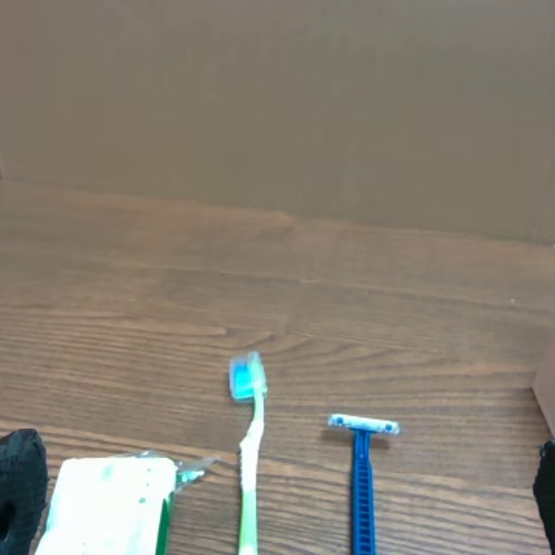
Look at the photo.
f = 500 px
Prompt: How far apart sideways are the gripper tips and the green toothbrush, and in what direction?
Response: 3.2 centimeters to the left

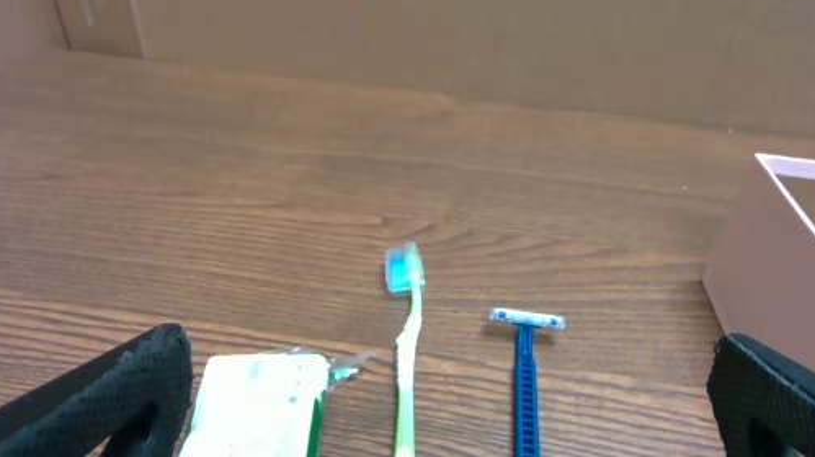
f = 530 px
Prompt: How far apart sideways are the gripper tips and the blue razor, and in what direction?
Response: 4.5 centimeters to the right

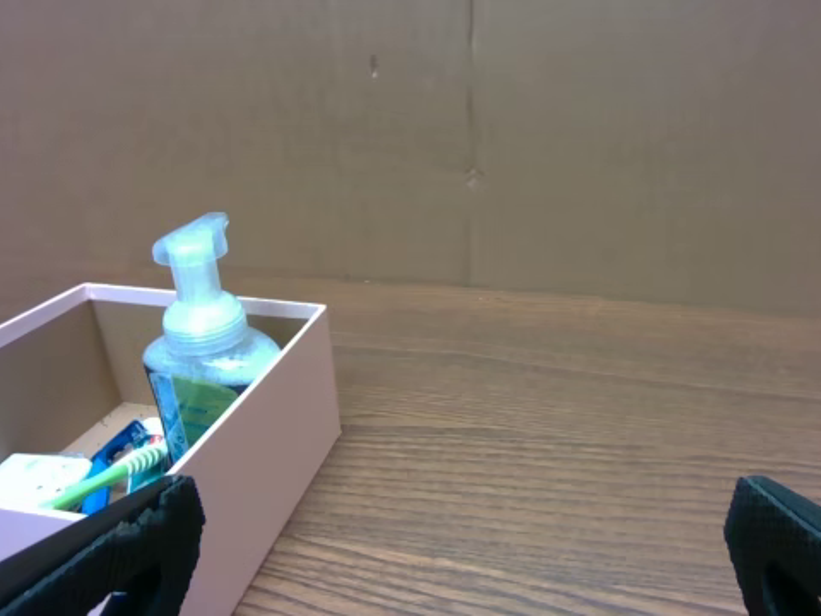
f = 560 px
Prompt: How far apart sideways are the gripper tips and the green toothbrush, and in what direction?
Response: 18.2 centimeters to the left

